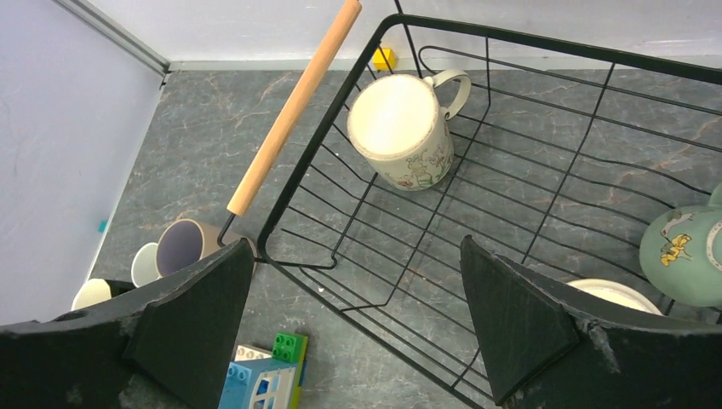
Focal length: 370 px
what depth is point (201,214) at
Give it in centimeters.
64.1
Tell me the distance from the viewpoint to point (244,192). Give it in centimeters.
35.4
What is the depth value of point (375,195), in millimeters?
522
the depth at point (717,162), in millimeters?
383
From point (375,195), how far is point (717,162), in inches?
15.0
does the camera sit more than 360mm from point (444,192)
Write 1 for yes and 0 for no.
1
